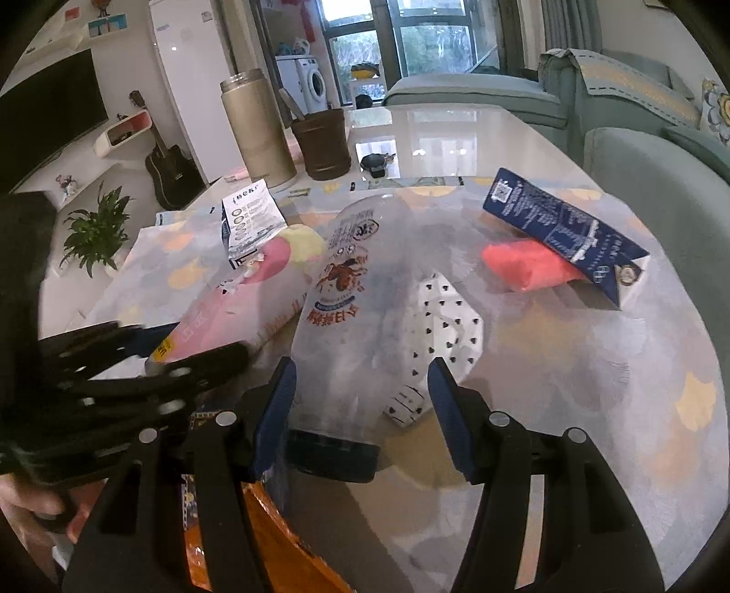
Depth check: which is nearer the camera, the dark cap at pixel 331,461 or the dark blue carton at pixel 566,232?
the dark cap
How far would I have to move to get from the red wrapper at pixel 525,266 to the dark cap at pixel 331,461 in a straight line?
about 14.9 cm
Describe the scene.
A black gripper reaches over a table with a patterned cover, where a clear printed bottle, a dark blue carton and several colourful packages lie. A beige tumbler and a brown cup stand further back. Behind them are grey-green sofas, a guitar, a plant and a washing machine.
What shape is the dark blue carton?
It is a long rectangular box.
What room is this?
A living room
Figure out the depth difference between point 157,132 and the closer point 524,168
about 99.1 cm
